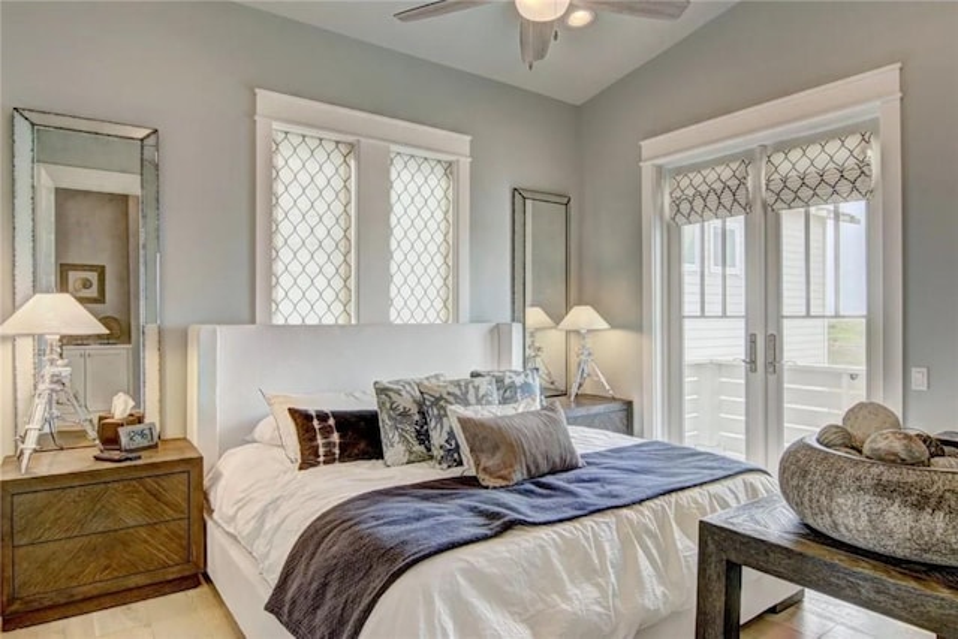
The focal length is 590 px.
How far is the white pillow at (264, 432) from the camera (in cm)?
307.4
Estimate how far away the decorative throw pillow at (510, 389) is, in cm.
323.2
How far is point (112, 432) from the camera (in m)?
2.807
